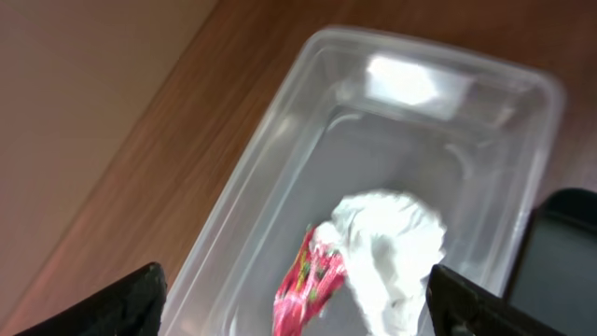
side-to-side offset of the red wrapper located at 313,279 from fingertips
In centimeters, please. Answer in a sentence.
Relative to the jaws, the side-to-side position of the red wrapper located at 313,279 is 1.5 cm right.
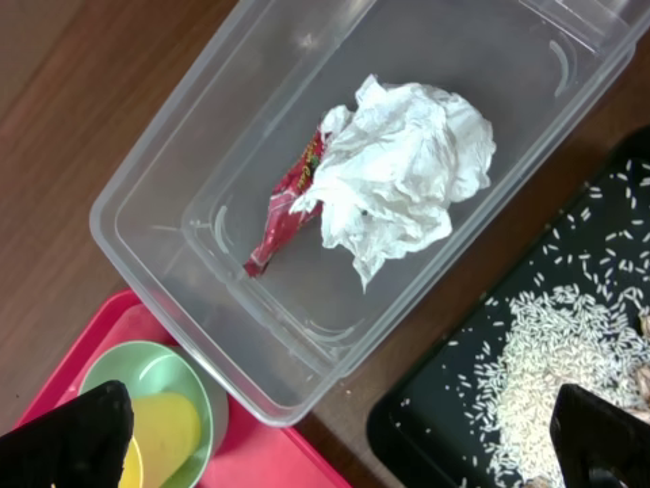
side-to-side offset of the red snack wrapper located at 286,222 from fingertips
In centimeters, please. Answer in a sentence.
Relative to the jaws, the side-to-side position of the red snack wrapper located at 286,222 is 4.2 cm left.
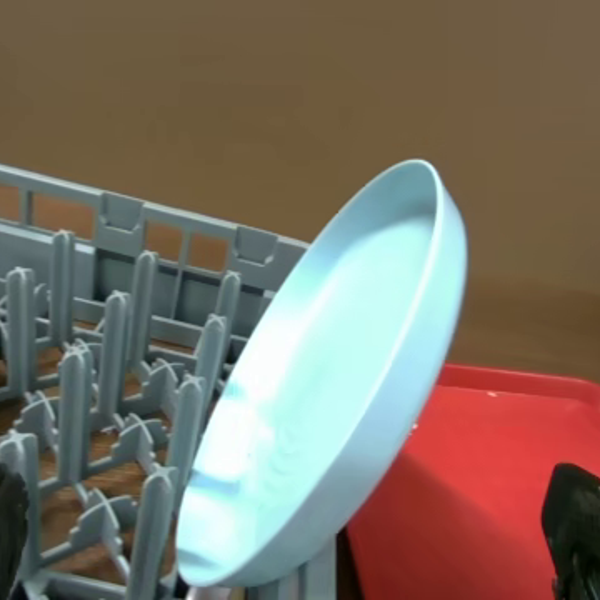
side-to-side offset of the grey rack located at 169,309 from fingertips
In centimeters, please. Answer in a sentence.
Relative to the jaws, the side-to-side position of the grey rack located at 169,309 is 9.1 cm left.
